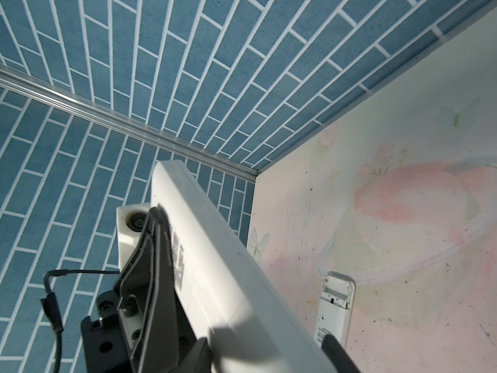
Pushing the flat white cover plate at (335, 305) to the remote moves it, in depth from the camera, closer
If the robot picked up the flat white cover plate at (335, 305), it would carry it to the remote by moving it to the left in the frame.
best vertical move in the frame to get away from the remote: down
